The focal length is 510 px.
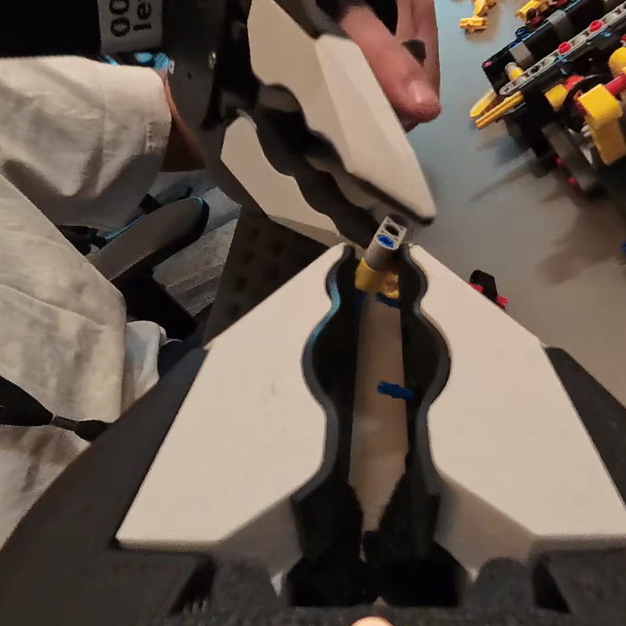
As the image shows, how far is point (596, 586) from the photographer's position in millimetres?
55

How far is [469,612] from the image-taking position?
54 millimetres

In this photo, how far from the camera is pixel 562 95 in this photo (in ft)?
0.67

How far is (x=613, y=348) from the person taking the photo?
0.17 metres

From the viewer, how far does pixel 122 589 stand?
0.06m

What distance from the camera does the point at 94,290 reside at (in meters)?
0.44

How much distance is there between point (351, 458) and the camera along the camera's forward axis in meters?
0.23
